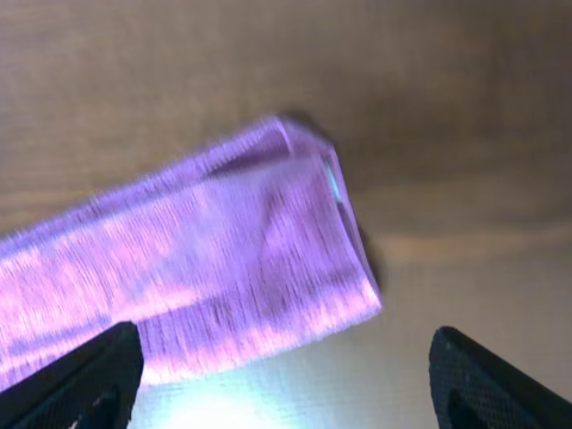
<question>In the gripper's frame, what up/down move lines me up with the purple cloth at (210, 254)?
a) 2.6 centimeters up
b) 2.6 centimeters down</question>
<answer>b) 2.6 centimeters down</answer>
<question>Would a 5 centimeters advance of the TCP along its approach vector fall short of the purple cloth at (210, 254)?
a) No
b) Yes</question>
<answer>b) Yes</answer>
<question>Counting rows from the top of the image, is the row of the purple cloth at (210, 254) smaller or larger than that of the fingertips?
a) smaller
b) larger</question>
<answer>a) smaller</answer>
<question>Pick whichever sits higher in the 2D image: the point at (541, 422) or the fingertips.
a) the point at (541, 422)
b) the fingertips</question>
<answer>b) the fingertips</answer>
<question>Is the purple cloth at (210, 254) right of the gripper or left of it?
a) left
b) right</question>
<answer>a) left</answer>
